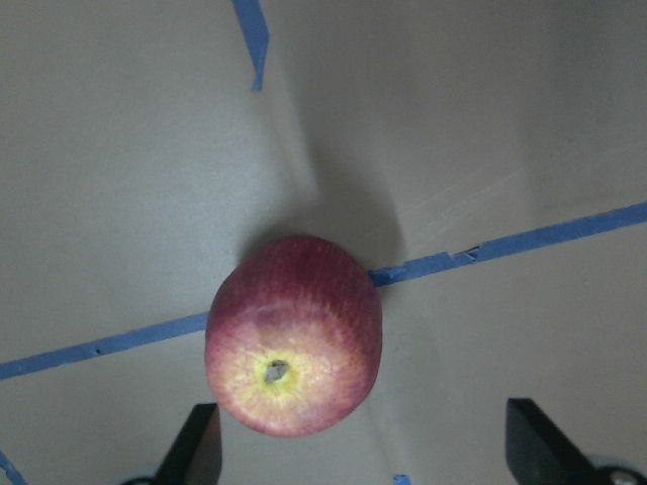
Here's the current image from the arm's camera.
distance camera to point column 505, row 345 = 0.239 metres.
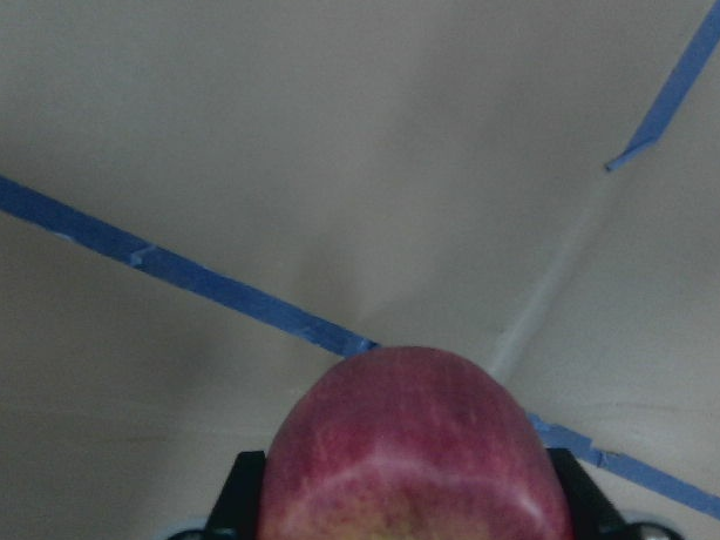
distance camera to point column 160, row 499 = 0.197 metres.
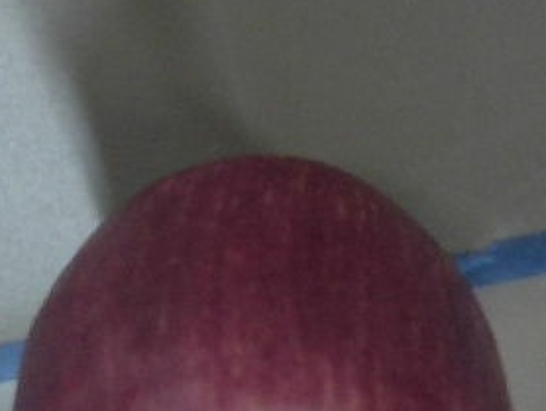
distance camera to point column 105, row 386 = 0.112 metres.
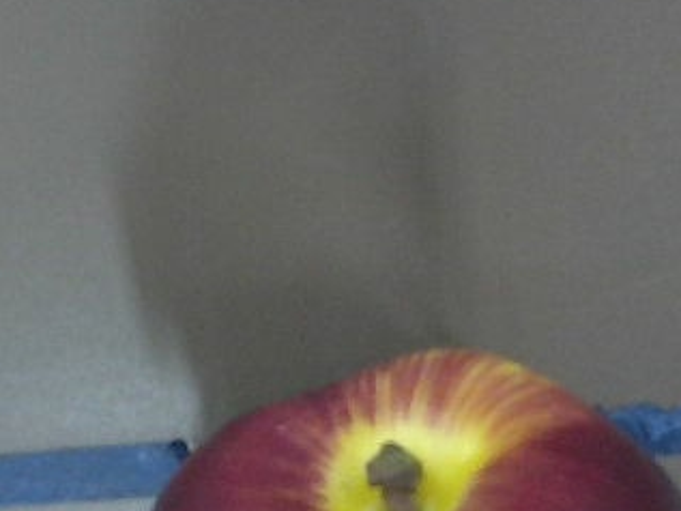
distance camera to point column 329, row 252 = 0.147 metres.
